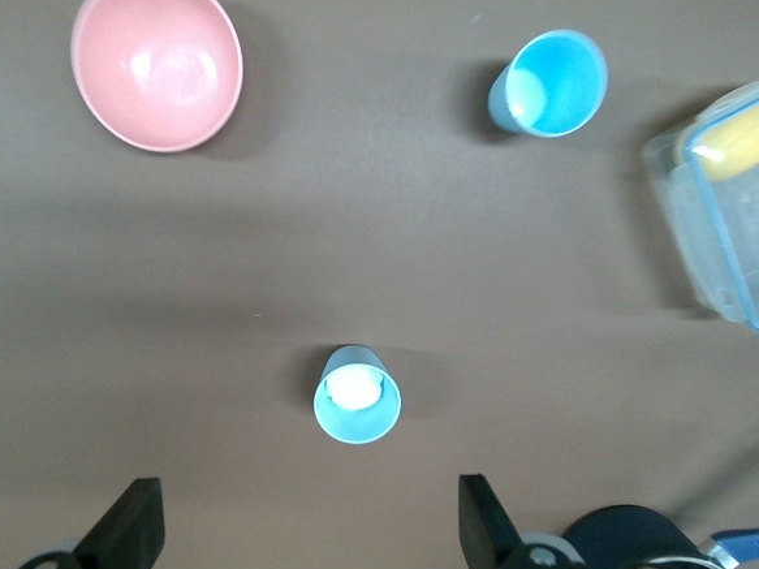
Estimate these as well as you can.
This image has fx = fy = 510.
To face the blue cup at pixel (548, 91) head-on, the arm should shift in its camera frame up.
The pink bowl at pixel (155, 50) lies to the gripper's left.
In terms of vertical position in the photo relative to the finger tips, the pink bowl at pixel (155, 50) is further up.
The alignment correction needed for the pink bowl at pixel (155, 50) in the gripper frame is 150 mm left and 241 mm up.
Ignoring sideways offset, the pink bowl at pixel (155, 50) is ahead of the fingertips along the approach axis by 297 mm.
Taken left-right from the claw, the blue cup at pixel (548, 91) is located 196 mm right.
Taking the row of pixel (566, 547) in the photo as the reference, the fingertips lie above it.
